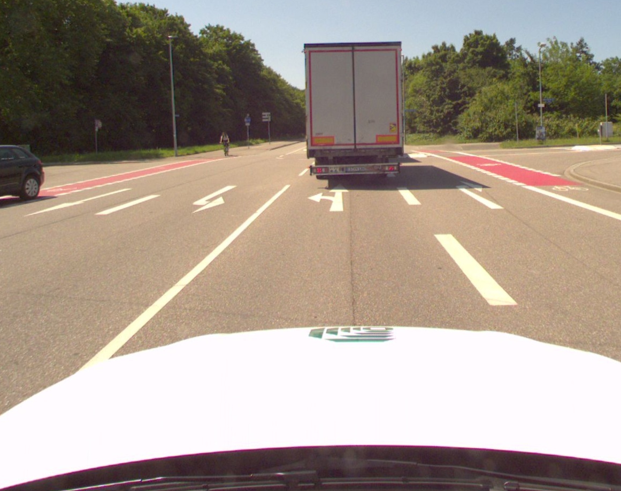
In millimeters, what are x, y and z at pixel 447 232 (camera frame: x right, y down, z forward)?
(2015, -191, 7577)

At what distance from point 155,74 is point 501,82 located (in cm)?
3360

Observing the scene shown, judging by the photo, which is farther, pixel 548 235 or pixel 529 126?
pixel 529 126

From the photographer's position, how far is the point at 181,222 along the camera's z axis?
9135mm

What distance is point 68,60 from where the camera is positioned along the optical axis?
136 ft

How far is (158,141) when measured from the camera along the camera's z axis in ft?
193

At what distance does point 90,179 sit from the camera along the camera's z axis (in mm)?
20129

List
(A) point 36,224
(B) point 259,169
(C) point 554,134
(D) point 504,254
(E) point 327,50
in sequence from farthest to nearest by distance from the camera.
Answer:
(C) point 554,134 > (B) point 259,169 > (E) point 327,50 > (A) point 36,224 > (D) point 504,254

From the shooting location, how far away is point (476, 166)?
1835 centimetres

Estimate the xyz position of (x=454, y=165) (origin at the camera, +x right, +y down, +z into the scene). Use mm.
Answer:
(5550, -2992, 19459)

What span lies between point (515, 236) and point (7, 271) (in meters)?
6.33

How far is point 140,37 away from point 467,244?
4810 cm

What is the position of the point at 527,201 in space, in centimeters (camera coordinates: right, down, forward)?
(439, -86, 1031)

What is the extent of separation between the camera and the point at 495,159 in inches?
831

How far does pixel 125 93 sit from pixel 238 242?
162 ft

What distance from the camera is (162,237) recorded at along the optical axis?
7.95 metres

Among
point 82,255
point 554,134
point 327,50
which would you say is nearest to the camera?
point 82,255

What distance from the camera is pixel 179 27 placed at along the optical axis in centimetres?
5731

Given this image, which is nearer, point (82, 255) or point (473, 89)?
point (82, 255)

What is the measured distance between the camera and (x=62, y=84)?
1889 inches

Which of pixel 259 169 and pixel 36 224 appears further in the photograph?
pixel 259 169

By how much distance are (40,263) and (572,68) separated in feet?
143

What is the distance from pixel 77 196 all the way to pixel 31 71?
3741 cm
